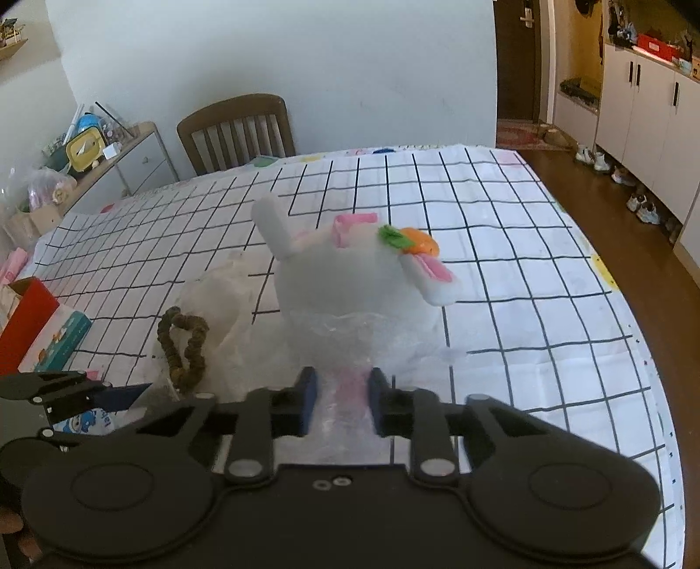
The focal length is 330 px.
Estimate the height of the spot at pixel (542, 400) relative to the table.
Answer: Its height is 0.0 centimeters.
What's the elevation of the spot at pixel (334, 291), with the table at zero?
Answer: It's 7.3 centimeters up.
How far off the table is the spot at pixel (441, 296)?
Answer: Its height is 8.2 centimeters.
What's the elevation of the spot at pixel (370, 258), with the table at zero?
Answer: Its height is 8.2 centimeters.
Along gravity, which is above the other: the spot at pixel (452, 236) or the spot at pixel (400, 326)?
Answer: The spot at pixel (400, 326) is higher.
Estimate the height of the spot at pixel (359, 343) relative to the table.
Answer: Its height is 6.9 centimeters.
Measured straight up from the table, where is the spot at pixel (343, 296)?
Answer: It's 7.1 centimeters up.
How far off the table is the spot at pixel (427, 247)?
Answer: Its height is 8.1 centimeters.
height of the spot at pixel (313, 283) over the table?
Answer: It's 7.4 centimeters up.
